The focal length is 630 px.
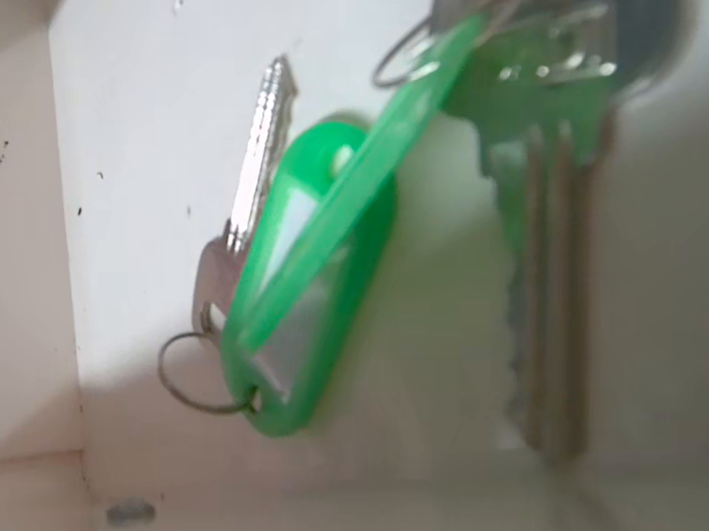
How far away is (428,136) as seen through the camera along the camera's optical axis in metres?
0.093

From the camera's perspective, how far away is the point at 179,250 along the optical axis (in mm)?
141

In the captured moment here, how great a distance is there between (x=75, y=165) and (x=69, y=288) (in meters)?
0.038

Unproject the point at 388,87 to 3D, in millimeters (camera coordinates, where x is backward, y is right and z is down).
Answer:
(-97, 4, -24)

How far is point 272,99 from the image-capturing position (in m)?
0.111

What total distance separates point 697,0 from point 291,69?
0.192 feet

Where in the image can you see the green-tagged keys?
(322, 265)

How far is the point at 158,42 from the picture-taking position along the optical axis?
0.142 m

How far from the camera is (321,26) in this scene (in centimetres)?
10.1

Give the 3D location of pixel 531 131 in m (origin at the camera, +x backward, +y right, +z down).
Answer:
(-0.083, 0.019, -0.015)

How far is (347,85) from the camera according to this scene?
9.8cm

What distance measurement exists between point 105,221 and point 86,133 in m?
0.029

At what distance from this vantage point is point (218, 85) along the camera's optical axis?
0.125 metres

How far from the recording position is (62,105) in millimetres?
192
